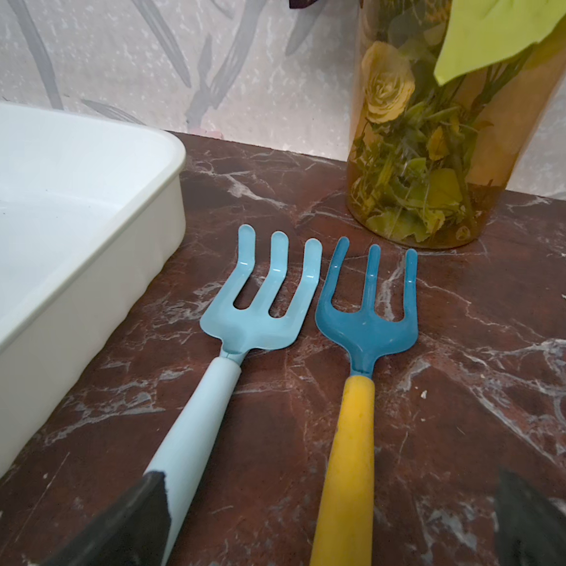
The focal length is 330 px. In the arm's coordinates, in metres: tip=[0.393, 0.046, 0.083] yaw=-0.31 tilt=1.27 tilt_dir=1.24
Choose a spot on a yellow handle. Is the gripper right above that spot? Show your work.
Yellow handle: pixel (340, 562)
Spot straight below the gripper: (319, 538)
Error right in the image ≈ 0.008 m
Error up in the image ≈ -0.008 m
Image right, in the arm's axes = (cos(yaw), sin(yaw)) = (cos(-0.31), sin(-0.31)) = (0.952, -0.305)
Image up, in the arm's axes = (-sin(yaw), cos(yaw)) = (0.305, 0.952)
Move = error right × image right + error up × image up = 0.008 × (0.952, -0.305) + (-0.008) × (0.305, 0.952) = (0.005, -0.010) m
New position = tip + move = (0.393, 0.046) + (0.005, -0.010) = (0.398, 0.036) m
Length of the move = √(0.005² + (-0.010)²) = 0.011 m
Lined up (within 0.02 m)? 0.011 < 0.02, so yes
